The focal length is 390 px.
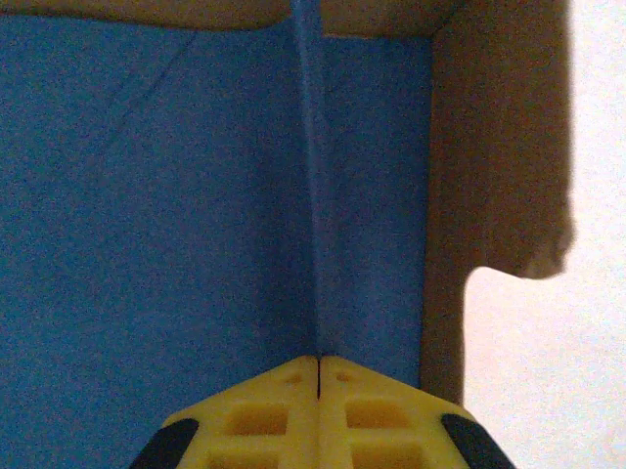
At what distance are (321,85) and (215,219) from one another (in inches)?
1.83

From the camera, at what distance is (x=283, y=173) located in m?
0.106

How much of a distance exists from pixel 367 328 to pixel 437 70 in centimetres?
7.4

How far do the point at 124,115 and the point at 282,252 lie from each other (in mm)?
55

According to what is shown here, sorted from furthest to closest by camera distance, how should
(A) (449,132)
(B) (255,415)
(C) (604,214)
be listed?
(C) (604,214)
(A) (449,132)
(B) (255,415)

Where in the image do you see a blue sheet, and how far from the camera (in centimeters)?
(148, 216), 10.5 centimeters

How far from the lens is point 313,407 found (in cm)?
6.7

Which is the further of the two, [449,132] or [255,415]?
[449,132]

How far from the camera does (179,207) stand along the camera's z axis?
0.346ft

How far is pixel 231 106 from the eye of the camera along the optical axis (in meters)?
0.103

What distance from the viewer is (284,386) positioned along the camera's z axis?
75 mm

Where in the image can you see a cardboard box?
(489, 147)

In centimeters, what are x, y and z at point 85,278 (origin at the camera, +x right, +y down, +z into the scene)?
(-6.3, 1.2, 10.6)

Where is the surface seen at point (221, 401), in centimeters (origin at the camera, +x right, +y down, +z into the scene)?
(-1.7, 3.0, 7.0)

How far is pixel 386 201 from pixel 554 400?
92 mm

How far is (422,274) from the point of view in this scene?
11.2cm

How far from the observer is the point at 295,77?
0.337 ft

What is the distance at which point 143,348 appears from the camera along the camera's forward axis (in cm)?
11.0

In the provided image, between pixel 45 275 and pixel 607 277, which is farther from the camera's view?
pixel 607 277
